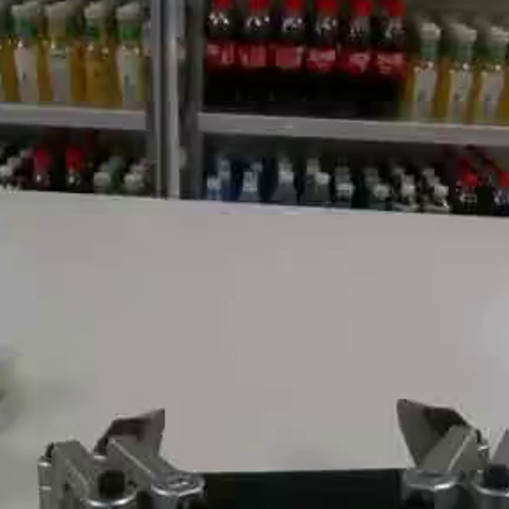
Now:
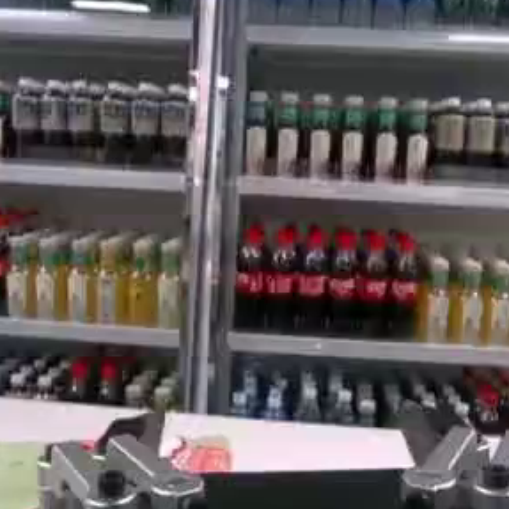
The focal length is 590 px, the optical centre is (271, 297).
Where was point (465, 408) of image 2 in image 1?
[444, 191]
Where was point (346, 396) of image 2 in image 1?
[324, 179]
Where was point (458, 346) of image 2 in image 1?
[442, 125]
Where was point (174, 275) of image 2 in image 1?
[135, 47]
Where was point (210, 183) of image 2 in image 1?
out of view
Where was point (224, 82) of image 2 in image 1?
out of view
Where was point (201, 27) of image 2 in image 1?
out of view
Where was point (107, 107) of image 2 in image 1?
out of view
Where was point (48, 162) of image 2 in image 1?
out of view
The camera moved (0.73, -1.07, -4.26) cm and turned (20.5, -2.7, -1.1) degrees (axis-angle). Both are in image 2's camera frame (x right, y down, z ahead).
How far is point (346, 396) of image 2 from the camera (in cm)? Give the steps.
Same point in image 1: (324, 179)
Lens distortion: small
Without the rotation = (324, 179) rotated by (-20.5, 2.7, 1.1) degrees = (352, 394)
Disparity in x = 352 - 346 = 6 px, too small to triangulate
Estimated depth ~ 135.9 cm
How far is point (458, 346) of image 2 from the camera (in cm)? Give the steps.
Same point in image 1: (442, 125)
Lens distortion: small
Without the rotation = (442, 125) rotated by (-20.5, 2.7, 1.1) degrees = (467, 343)
Disparity in x = 467 - 458 = 9 px, too small to triangulate
Estimated depth ~ 132.5 cm
